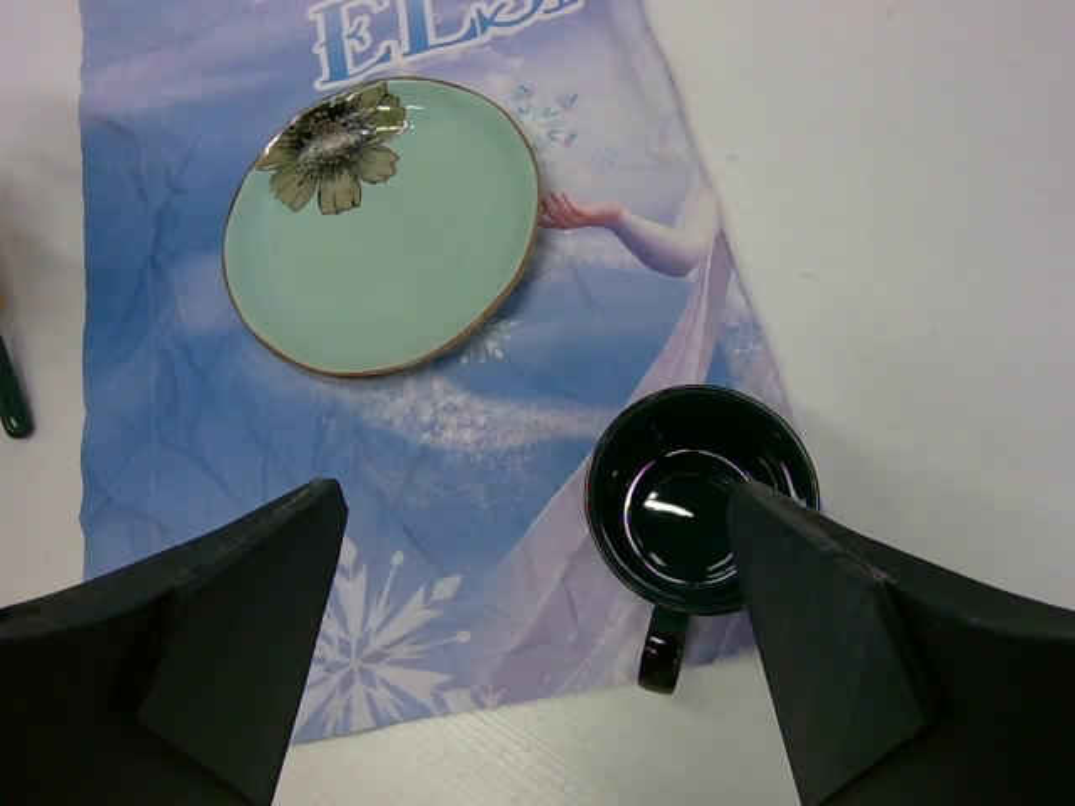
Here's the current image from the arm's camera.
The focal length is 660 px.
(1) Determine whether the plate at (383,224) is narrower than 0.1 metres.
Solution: nope
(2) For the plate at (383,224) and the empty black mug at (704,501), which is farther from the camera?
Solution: the plate
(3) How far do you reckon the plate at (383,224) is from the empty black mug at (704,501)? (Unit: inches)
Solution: approximately 9.8 inches
